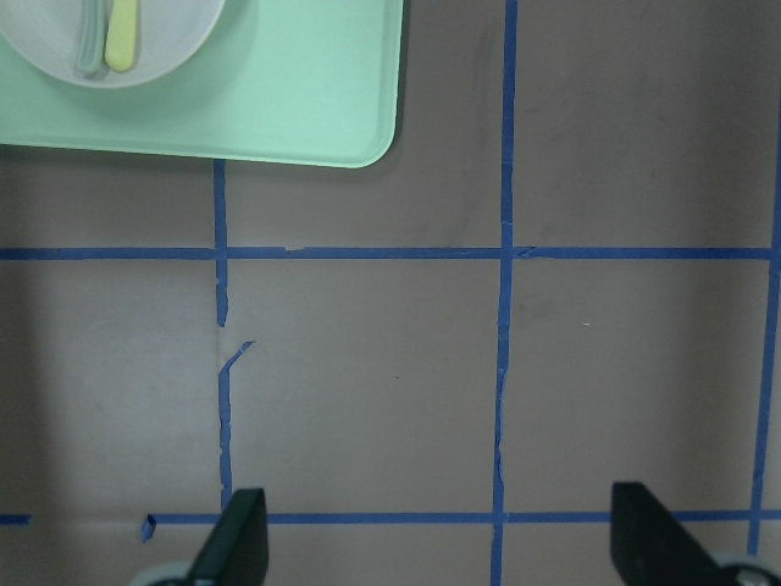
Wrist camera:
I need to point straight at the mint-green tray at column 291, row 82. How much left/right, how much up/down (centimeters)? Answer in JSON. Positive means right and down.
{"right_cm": -9.7, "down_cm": -19.7}
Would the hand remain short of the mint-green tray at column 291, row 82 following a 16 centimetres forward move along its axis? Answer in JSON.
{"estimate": true}
